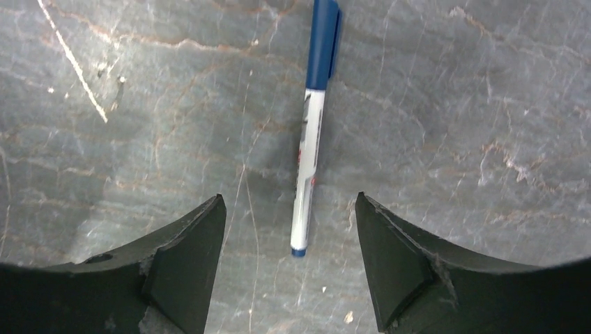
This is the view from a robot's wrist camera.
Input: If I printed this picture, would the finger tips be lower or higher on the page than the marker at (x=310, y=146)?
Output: lower
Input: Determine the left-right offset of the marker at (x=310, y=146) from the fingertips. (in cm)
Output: 1.0 centimeters right
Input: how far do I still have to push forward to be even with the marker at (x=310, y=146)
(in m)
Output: 0.029 meters
